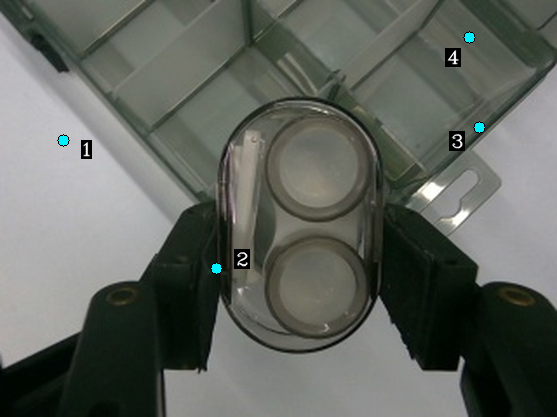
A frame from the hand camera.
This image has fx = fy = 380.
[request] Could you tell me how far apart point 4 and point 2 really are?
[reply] 0.161 meters
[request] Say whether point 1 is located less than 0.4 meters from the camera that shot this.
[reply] Yes
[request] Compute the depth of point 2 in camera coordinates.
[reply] 0.083 meters
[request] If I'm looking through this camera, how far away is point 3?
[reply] 0.138 meters
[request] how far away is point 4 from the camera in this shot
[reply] 0.172 meters
